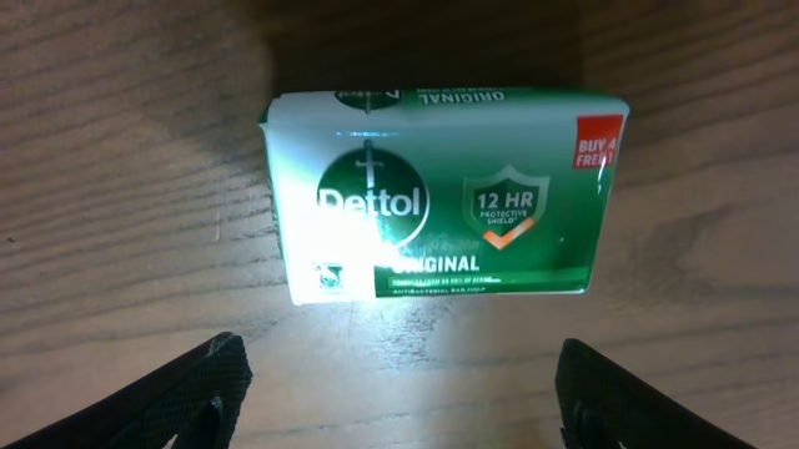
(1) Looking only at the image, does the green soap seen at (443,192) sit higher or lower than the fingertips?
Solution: higher
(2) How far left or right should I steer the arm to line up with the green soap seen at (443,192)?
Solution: right 1.2cm
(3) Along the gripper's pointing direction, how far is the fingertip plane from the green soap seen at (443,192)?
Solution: 2.2cm
